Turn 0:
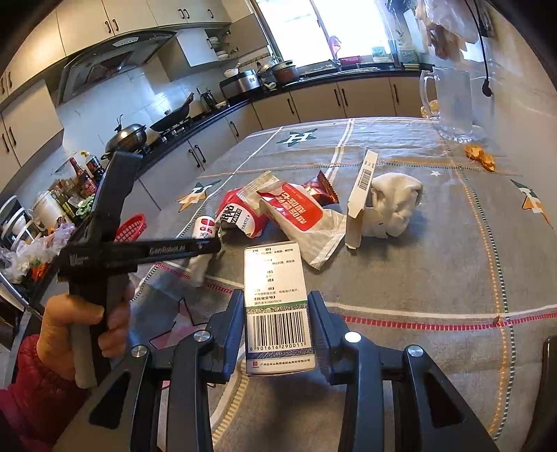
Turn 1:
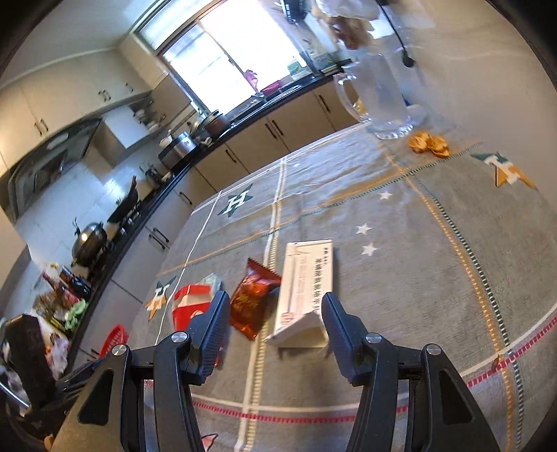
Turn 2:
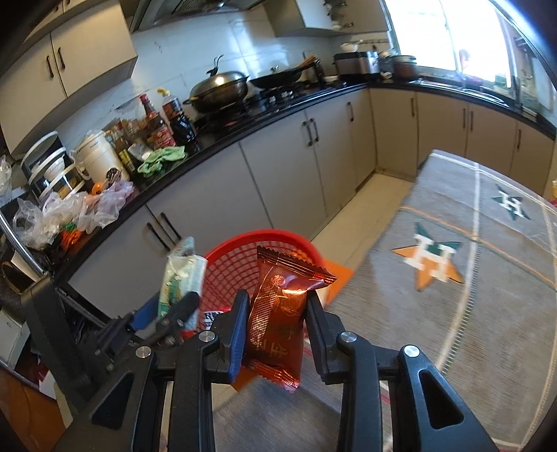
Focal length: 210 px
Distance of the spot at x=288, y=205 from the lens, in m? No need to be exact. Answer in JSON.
{"answer_m": 1.02}
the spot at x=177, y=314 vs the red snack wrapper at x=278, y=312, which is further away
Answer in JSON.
{"answer": "spot at x=177, y=314"}
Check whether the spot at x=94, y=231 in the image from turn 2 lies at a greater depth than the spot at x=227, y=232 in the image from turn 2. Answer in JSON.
{"answer": false}
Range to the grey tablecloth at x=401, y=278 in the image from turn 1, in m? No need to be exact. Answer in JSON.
{"answer_m": 0.16}
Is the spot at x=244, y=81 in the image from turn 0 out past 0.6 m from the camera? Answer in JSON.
{"answer": true}
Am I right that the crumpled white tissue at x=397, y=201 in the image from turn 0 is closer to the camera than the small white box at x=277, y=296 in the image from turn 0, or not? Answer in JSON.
{"answer": false}
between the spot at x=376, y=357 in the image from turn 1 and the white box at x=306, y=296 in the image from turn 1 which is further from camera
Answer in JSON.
{"answer": "white box at x=306, y=296 in the image from turn 1"}
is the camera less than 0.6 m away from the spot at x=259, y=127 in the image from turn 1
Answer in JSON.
{"answer": false}
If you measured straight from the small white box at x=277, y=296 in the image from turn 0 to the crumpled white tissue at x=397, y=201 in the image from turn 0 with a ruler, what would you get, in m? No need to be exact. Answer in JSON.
{"answer_m": 0.13}
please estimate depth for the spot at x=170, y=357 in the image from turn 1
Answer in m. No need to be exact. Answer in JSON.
{"answer_m": 0.06}
